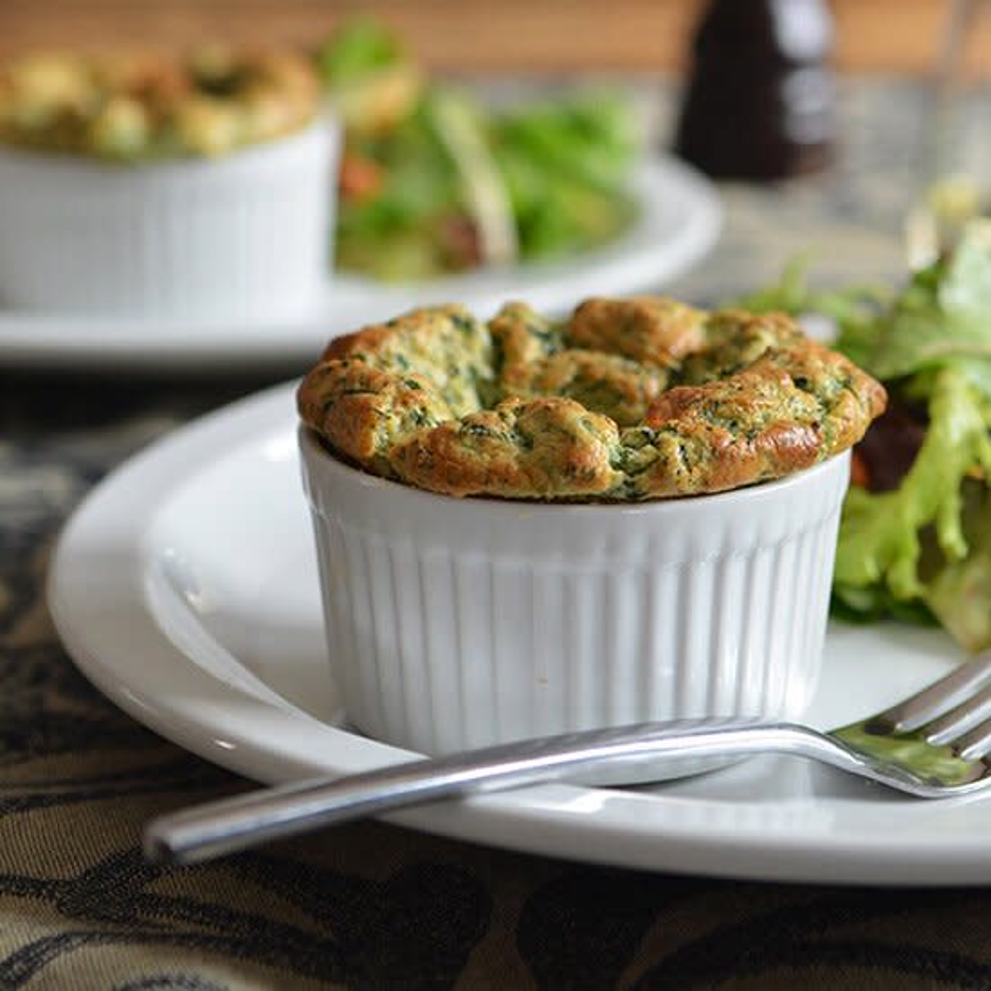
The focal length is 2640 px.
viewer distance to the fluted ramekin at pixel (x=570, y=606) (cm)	43.8
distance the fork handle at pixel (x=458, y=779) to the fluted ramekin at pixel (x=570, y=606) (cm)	5.1
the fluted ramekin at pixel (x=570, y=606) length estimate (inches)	3.3
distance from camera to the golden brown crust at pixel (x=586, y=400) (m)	0.467
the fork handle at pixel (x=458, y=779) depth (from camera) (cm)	39.6
